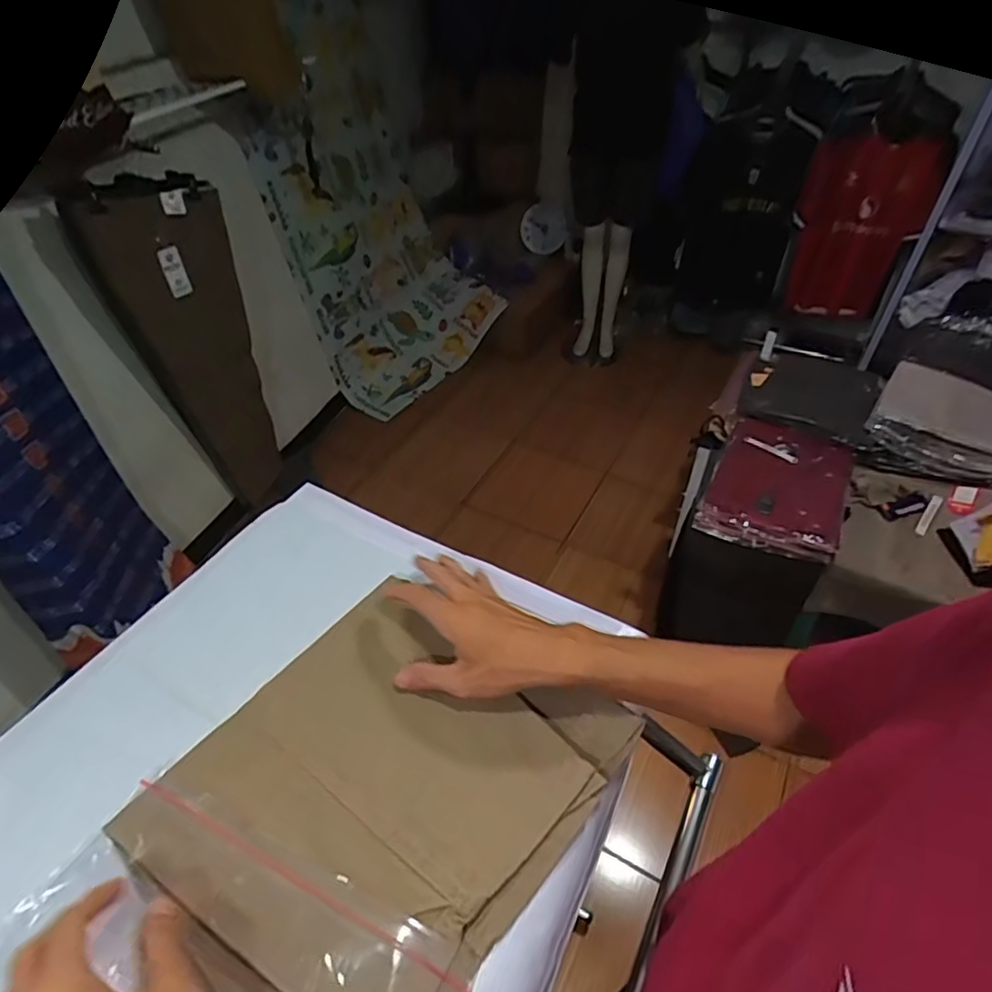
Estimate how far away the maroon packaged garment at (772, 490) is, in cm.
135.4
